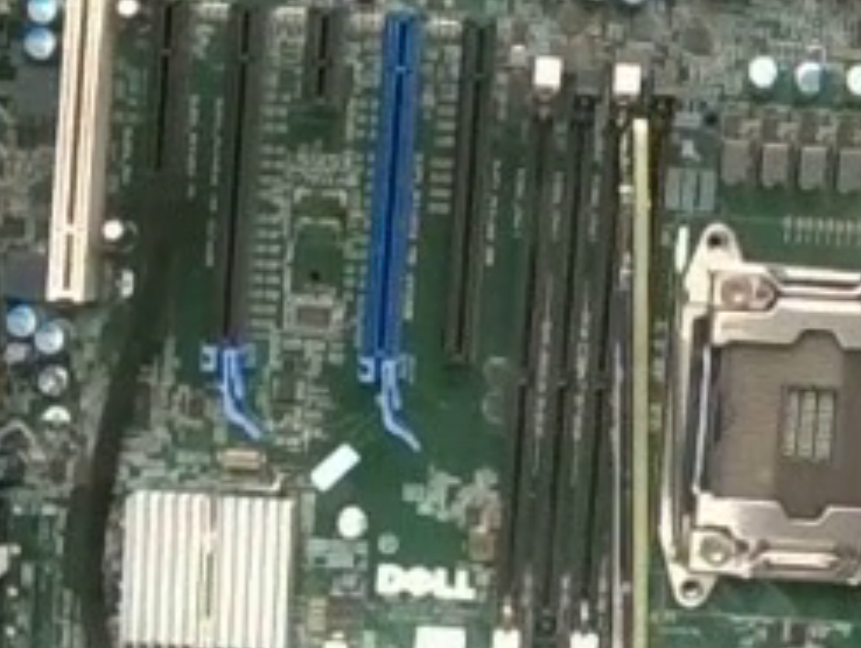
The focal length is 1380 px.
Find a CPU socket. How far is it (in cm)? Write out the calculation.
Pixel: (806, 397)
Edges: (799, 578), (815, 267)
Size in the image = sqrt((815 - 799)**2 + (578 - 267)**2) = 311 px
True size ~ 8.4 cm
Depth = focal length * true size / size in the image = 1380 * 8.4 / 311 = 37.3 cm
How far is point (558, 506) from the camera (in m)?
0.372
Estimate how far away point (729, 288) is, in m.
0.369
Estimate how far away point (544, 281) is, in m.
0.370
